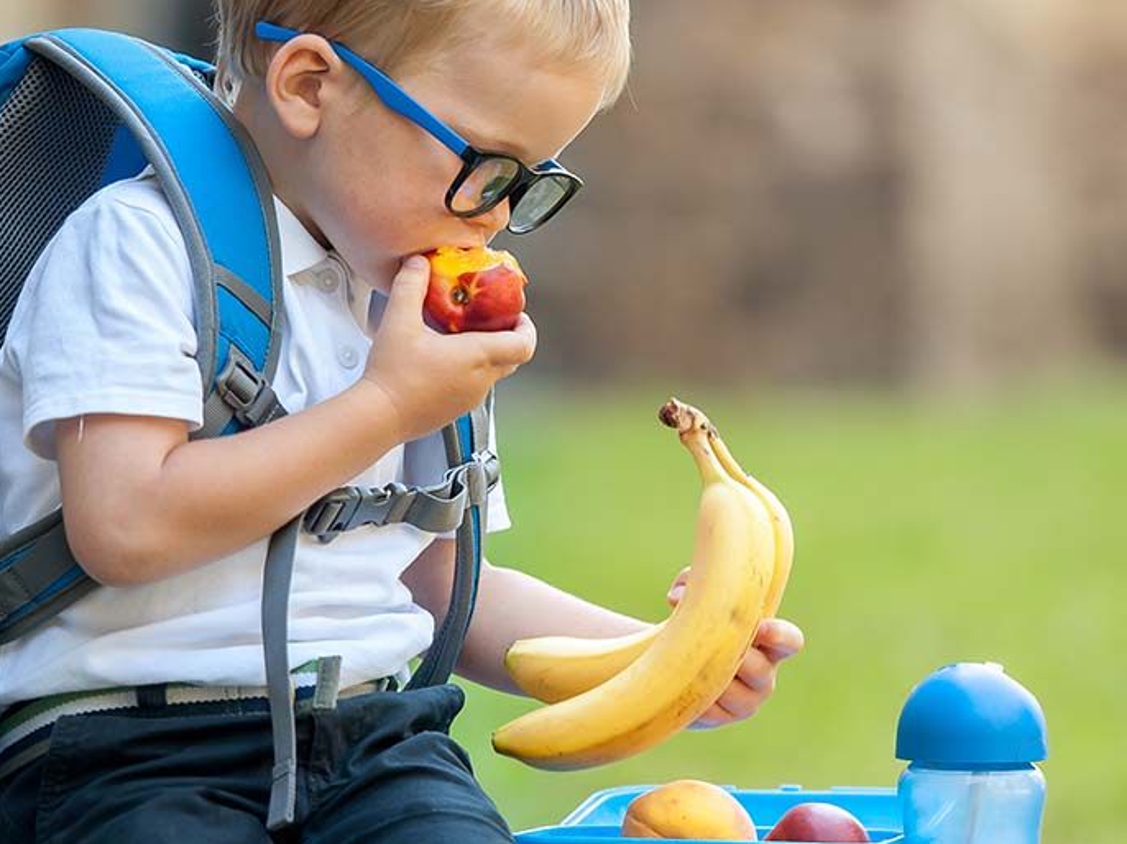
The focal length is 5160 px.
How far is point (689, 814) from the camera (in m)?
5.117
